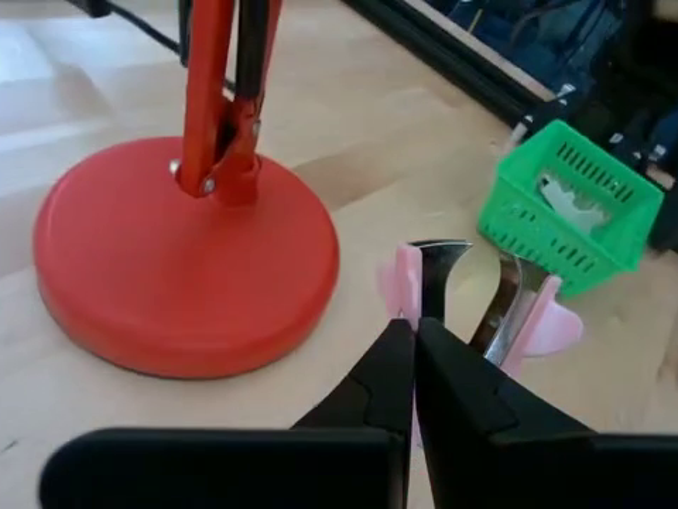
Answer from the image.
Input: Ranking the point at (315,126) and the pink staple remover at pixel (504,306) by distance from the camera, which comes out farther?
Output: point at (315,126)
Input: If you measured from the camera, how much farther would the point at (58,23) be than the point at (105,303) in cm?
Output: 16.3
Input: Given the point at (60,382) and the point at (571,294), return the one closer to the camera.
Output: point at (60,382)
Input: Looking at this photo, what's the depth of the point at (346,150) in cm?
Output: 37.4
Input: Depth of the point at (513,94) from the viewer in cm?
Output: 53.9
